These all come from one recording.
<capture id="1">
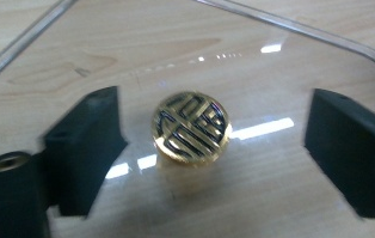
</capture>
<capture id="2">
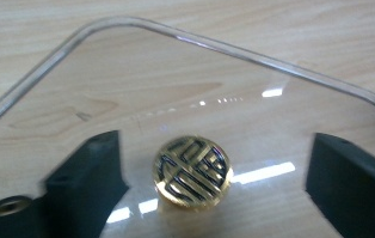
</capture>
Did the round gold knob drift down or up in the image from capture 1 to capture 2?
Down
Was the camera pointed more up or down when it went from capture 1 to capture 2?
Up
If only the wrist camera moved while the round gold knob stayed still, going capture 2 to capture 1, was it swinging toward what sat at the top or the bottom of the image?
The bottom
